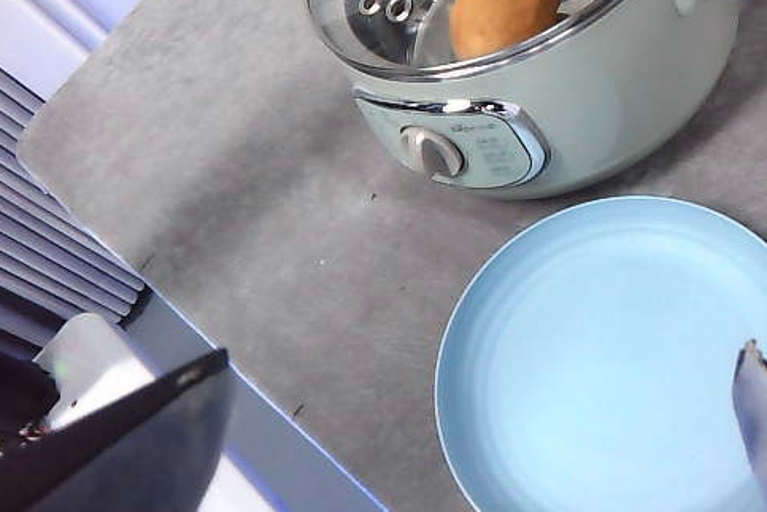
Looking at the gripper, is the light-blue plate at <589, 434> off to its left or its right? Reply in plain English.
With respect to the fingers, the light-blue plate at <589, 434> is located on the right.
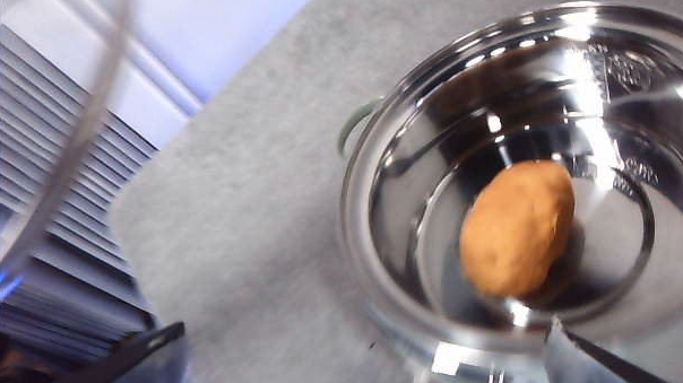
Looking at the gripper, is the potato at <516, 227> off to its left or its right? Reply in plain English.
With respect to the fingers, the potato at <516, 227> is located on the right.
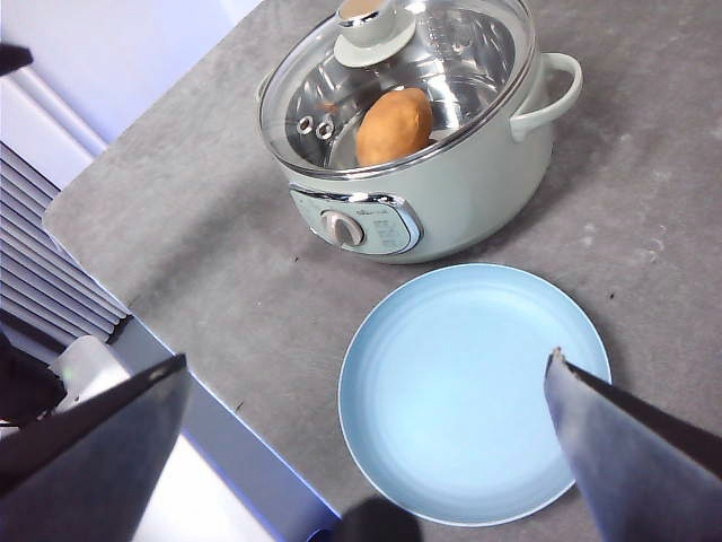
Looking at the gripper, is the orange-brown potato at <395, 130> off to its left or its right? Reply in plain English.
With respect to the fingers, the orange-brown potato at <395, 130> is located on the right.
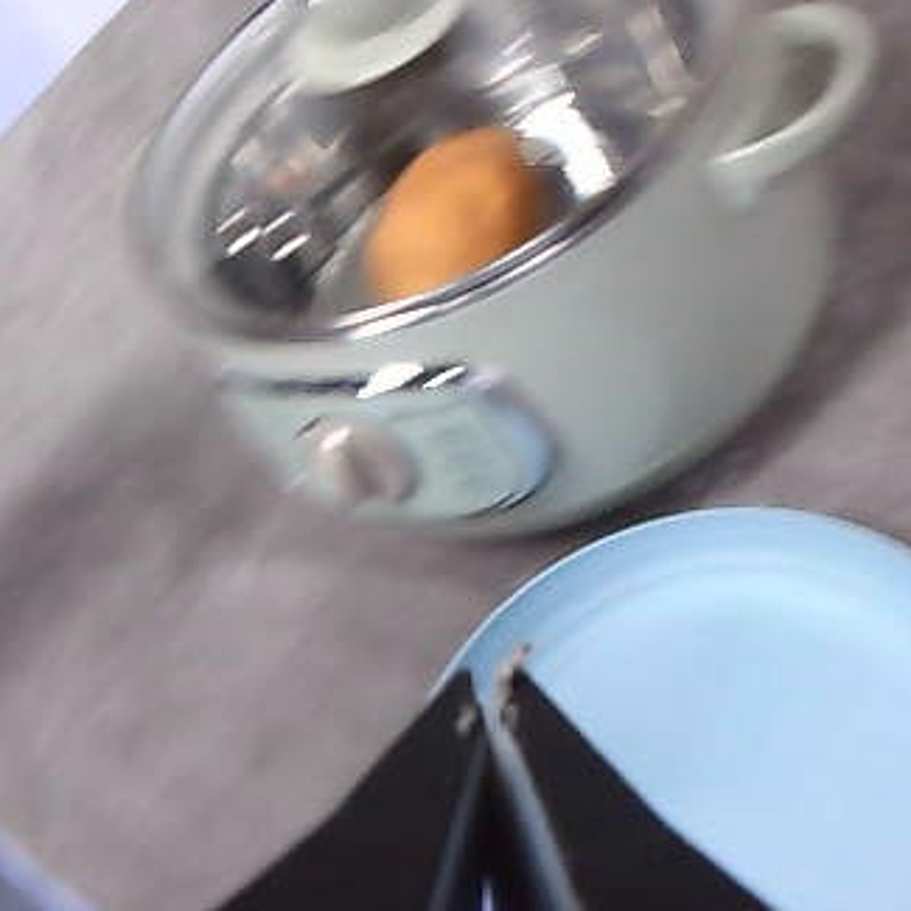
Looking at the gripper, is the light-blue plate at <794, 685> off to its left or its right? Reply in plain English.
With respect to the fingers, the light-blue plate at <794, 685> is located on the right.
